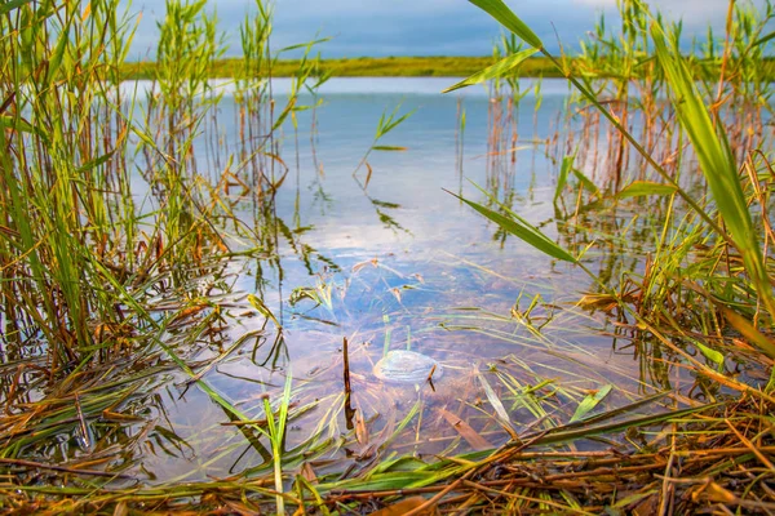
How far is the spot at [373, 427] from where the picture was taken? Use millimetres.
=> 884 mm
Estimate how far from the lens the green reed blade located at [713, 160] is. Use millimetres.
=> 656 mm
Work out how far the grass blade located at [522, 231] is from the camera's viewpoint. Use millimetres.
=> 808 mm
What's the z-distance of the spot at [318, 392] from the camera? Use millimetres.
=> 961 mm
